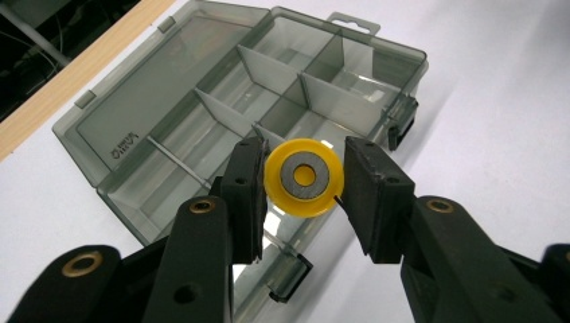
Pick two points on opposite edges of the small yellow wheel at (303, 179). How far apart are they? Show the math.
Actual size: about 2.6 cm
Edges: (303, 139), (303, 217)
Size in the image = 217 - 139 = 78 px
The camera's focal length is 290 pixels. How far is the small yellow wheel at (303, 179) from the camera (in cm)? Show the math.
Distance = focal length * actual size / size in the image = 290 * 2.6 / 78 = 9.7 cm
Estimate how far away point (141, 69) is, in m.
0.30
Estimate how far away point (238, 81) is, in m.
0.26
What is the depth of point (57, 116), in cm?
30.6
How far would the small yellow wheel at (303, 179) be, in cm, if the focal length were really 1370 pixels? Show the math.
Distance = focal length * actual size / size in the image = 1370 * 2.6 / 78 = 45.7 cm
